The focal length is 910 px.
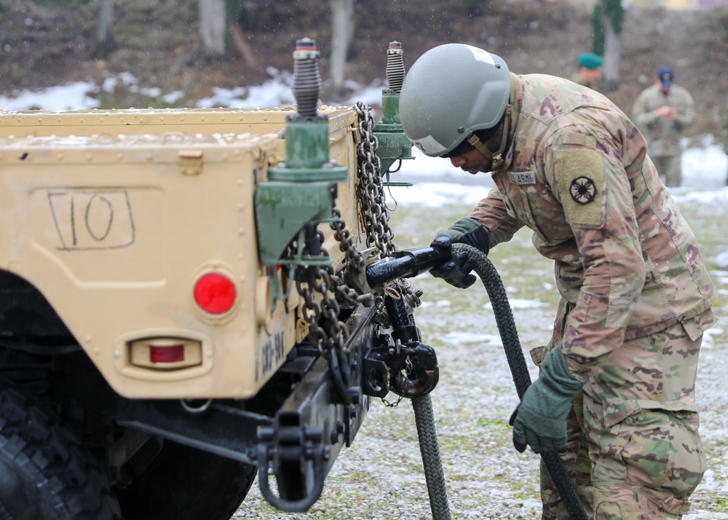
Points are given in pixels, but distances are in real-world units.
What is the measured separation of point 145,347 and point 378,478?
2427mm

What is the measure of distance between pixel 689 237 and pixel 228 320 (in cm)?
184

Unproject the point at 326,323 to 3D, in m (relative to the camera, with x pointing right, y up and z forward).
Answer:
(-0.12, -0.21, 3.00)

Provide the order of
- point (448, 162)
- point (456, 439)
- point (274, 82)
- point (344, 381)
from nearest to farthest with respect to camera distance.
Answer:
point (344, 381), point (456, 439), point (448, 162), point (274, 82)

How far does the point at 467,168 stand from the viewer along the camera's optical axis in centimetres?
338

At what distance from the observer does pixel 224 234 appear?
2293mm

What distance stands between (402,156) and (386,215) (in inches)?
15.3

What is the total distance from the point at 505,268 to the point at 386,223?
5604mm

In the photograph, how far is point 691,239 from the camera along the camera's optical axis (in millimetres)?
3318

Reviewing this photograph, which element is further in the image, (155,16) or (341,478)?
(155,16)

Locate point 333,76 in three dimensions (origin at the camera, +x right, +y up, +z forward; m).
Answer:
(-0.90, 5.48, 27.30)

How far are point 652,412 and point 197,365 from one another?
1657 mm

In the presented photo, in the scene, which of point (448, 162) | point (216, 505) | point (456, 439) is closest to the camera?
point (216, 505)

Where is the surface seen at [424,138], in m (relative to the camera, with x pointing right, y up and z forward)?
(0.21, 0.42, 3.16)

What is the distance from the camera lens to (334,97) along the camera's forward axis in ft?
87.2

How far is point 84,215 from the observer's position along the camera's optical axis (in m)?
2.30

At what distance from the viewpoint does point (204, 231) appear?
90.1 inches

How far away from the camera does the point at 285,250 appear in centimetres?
240

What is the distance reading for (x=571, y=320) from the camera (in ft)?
9.90

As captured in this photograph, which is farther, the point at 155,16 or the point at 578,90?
the point at 155,16

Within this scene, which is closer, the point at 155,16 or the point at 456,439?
the point at 456,439

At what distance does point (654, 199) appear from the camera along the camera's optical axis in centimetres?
323

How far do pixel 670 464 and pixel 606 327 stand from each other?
0.54 meters
